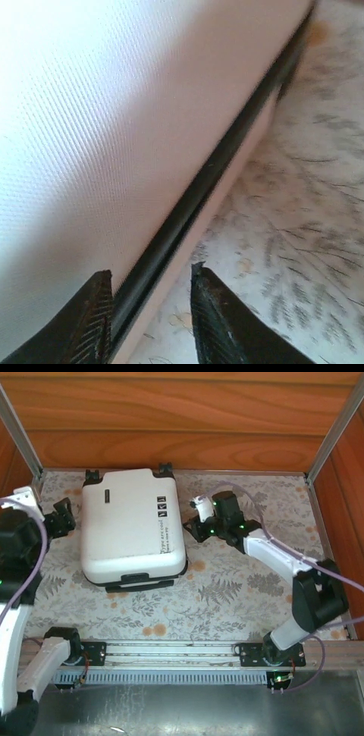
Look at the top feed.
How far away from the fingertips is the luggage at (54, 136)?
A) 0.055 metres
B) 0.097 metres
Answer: A
